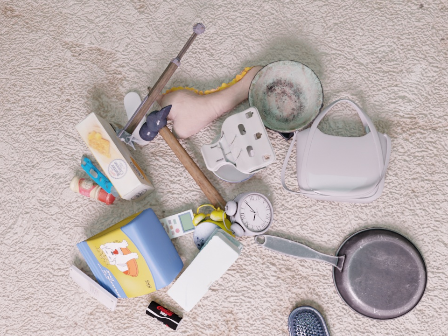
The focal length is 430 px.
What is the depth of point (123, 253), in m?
0.885
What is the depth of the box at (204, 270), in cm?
89.7
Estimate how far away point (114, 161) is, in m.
0.955
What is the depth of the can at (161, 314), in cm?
94.6
